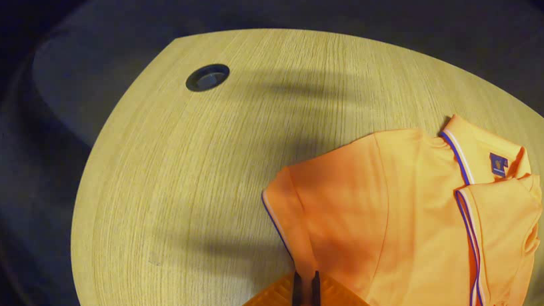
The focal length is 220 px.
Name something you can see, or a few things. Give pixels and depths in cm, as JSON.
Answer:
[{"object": "shirt", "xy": [412, 222], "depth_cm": 13.9}]

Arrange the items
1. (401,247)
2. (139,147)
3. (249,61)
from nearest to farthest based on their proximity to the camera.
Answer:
1. (401,247)
2. (139,147)
3. (249,61)

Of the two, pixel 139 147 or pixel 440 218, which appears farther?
pixel 139 147

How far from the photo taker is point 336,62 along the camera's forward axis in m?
0.25

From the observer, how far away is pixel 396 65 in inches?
9.84

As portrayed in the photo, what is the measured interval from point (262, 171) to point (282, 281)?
10.4cm

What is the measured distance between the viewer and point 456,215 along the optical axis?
0.440 ft

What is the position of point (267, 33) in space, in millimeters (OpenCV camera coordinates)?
(-17, -231, 307)

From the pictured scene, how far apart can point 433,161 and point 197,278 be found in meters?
0.25

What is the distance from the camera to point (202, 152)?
204 mm

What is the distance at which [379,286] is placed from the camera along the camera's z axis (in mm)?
117

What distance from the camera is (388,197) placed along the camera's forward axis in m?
0.15

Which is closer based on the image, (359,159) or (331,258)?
(331,258)

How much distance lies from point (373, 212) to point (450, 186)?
9.2cm

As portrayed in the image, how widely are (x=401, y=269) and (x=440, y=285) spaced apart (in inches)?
1.98

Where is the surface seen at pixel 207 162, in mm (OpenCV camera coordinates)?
(-62, 8, 197)

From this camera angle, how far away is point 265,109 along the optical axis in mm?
222

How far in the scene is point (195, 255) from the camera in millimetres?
155
